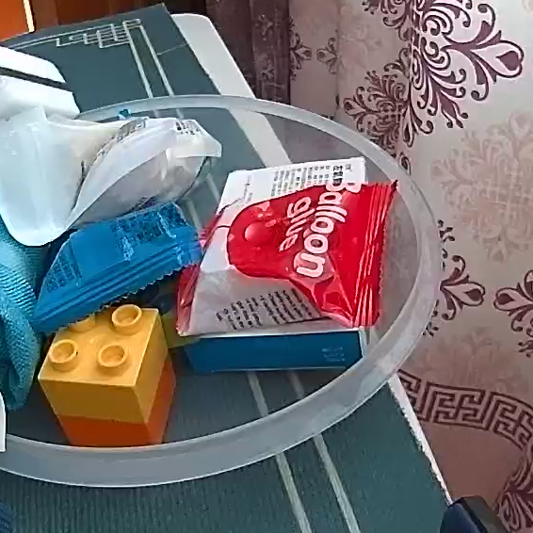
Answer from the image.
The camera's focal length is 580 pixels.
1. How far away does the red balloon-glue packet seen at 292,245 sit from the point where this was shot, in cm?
about 17.0 centimeters
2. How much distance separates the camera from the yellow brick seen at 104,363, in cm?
about 16.3 centimeters
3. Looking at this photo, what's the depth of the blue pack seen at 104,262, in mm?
about 172 millimeters
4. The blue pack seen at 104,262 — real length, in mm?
about 51 millimeters
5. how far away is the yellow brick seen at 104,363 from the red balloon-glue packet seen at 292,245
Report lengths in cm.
about 6.5 centimeters
